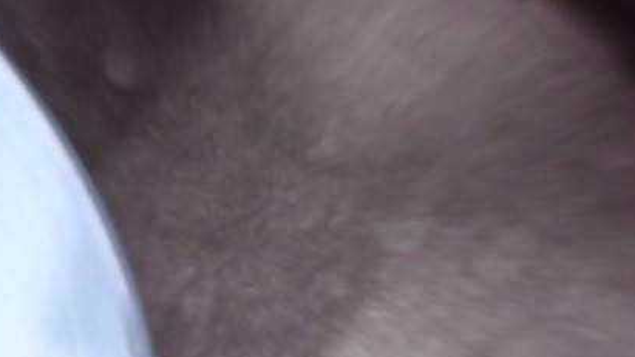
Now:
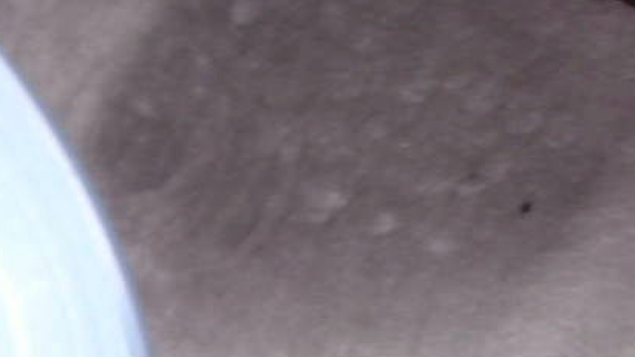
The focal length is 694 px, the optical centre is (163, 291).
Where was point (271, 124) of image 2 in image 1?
[166, 258]
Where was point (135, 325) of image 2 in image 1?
moved
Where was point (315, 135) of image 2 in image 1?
[238, 283]
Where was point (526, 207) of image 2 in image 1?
out of view
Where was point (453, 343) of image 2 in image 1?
out of view
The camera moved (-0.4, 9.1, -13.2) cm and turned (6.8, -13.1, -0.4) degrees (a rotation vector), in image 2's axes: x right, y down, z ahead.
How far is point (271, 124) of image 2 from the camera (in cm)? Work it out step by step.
Match in image 1: (166, 258)
Lens distortion: small
Without the rotation = (166, 258) rotated by (-6.8, 13.1, 0.4) degrees = (328, 342)
Disparity in y = 342 - 124 = 218 px
Pixels from centre = 342 - 291 = 51 px
Depth = (focal length × move down - pixels from centre × move ahead) / disparity = (694 × 9.1 - 51 × (-13.2)) / 218 = (6315.4 - (-673.2)) / 218 = 6988.6 / 218 = 32.1 cm
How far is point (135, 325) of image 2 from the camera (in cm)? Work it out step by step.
Match in image 1: it moved, so can't triangulate
Estimated depth ≈ 13.0 cm
